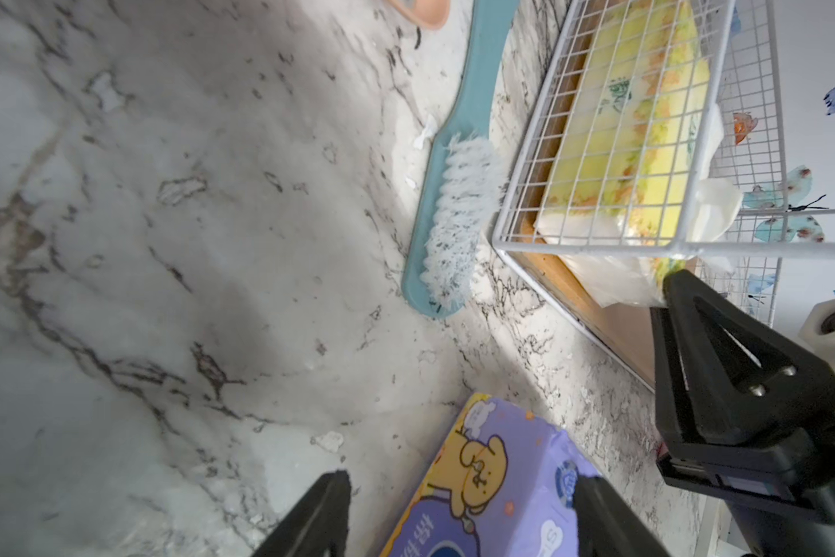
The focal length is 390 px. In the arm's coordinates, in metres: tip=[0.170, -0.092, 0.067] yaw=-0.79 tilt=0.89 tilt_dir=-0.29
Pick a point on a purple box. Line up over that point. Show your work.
Purple box: at (501, 555)
Spot straight below the gripper: (336, 418)
Gap right in the picture ≈ 0.023 m
Gap up in the picture ≈ -0.032 m
Picture right, in the arm's axes = (cos(yaw), sin(yaw)) = (cos(-0.79), sin(-0.79)) = (0.704, -0.710)
Picture up, in the arm's axes = (-sin(yaw), cos(yaw)) = (0.710, 0.704)
Move = gap right × picture right + gap up × picture up = 0.023 × (0.704, -0.710) + (-0.032) × (0.710, 0.704) = (-0.007, -0.039) m
New position = tip + move = (0.170, -0.092) + (-0.007, -0.039) = (0.163, -0.131) m
Length of the move = √((-0.007)² + (-0.039)²) = 0.040 m
Lined up before the move (within 0.02 m)? 0.040 ≥ 0.02, so no
